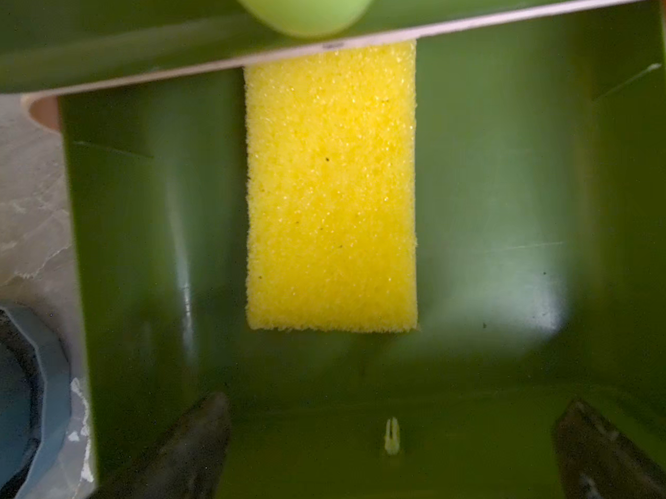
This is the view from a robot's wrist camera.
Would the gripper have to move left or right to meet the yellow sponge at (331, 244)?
left
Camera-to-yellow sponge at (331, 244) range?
13.7 centimetres
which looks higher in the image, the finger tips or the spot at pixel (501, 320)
the spot at pixel (501, 320)
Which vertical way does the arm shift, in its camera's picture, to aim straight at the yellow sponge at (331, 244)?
up
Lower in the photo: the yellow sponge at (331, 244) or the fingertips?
the fingertips
